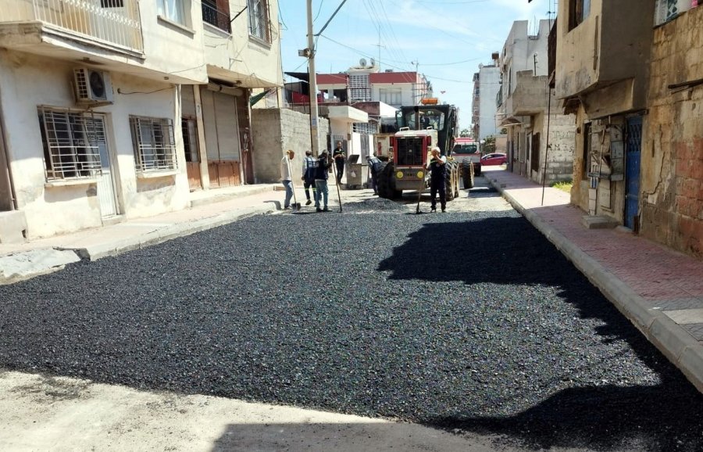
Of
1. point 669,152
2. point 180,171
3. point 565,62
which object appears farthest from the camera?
point 180,171

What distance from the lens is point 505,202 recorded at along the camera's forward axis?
14.8m

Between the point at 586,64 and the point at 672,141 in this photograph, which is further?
the point at 586,64

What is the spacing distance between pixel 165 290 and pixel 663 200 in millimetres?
7213

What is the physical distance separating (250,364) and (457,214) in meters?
8.76

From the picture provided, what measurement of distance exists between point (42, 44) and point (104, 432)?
24.0 ft

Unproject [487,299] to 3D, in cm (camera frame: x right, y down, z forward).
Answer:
(147, 80, 509)

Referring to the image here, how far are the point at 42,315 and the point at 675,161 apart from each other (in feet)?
27.5

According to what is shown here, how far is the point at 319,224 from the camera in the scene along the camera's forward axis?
423 inches

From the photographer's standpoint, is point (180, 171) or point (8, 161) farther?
point (180, 171)

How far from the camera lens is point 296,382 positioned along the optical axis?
350 cm

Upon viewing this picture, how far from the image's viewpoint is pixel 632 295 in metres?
4.75

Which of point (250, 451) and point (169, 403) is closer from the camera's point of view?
point (250, 451)

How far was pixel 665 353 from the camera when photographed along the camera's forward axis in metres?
3.72

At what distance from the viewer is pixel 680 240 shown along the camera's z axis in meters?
6.55

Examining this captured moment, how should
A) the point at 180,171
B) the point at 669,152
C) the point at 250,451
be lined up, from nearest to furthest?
1. the point at 250,451
2. the point at 669,152
3. the point at 180,171

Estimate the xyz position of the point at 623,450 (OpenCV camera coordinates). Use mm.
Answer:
(1516, 1247, 2619)

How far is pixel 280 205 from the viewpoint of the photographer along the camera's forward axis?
14188mm

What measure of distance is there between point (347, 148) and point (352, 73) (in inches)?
1104

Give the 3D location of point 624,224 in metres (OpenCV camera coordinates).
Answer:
(5.03, -0.04, 8.67)

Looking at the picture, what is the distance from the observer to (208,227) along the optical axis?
1056 cm

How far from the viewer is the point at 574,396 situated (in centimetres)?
313

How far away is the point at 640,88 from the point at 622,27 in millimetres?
1007
